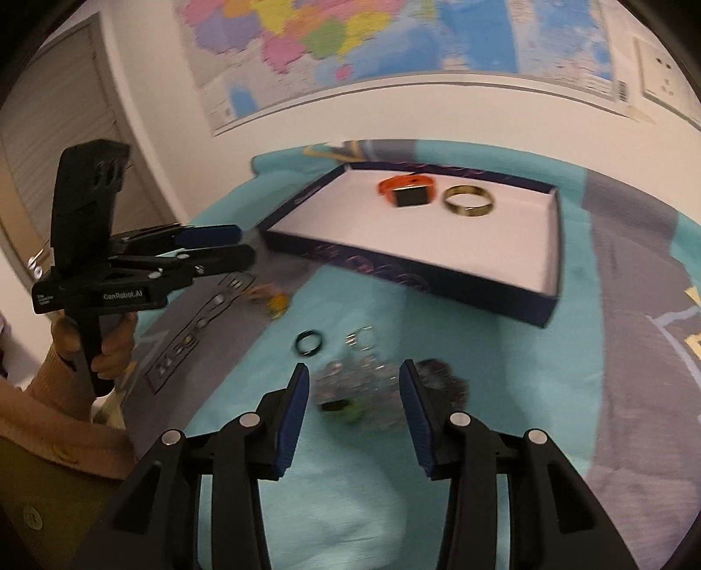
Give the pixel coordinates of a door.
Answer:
(53, 145)

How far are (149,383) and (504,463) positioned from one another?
11.38 inches

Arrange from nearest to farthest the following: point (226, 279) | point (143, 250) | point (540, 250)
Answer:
1. point (143, 250)
2. point (540, 250)
3. point (226, 279)

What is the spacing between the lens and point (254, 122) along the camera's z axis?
0.509m

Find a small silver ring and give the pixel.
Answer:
[362, 339]

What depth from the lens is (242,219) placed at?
15.43 inches

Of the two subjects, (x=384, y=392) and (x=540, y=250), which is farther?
(x=540, y=250)

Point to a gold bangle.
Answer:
(469, 201)

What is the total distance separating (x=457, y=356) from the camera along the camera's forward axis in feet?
0.527

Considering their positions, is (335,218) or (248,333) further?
(335,218)

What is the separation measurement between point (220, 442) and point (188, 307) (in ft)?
0.850

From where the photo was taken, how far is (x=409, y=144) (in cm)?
35.6

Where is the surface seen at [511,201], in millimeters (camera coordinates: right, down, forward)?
(185, -118, 257)

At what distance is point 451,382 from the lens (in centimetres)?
14.8

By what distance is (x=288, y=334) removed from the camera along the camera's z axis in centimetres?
20.8

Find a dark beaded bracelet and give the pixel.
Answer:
[443, 379]

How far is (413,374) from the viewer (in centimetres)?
10.3

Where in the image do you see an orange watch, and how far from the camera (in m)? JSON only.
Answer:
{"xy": [408, 190], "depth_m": 0.276}

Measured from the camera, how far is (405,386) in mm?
108

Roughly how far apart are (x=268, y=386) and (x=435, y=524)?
0.140 metres

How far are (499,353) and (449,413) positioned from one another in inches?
3.77

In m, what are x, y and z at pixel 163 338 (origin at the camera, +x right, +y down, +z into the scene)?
(-0.210, 0.039, 0.244)

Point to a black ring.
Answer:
(309, 342)
